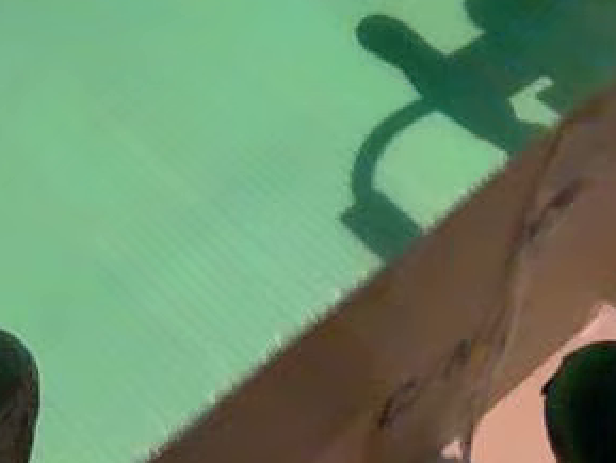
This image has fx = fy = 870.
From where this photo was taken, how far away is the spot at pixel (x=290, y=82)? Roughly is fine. Approximately 263mm
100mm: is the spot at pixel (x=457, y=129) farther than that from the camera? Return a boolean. True
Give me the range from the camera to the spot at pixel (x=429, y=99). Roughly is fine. Approximately 260mm
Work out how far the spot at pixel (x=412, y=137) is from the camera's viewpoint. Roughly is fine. Approximately 253mm
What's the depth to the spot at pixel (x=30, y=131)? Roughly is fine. Approximately 249mm
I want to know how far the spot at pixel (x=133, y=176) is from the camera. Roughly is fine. Approximately 243mm
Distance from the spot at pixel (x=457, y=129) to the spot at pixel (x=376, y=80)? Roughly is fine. Approximately 29mm
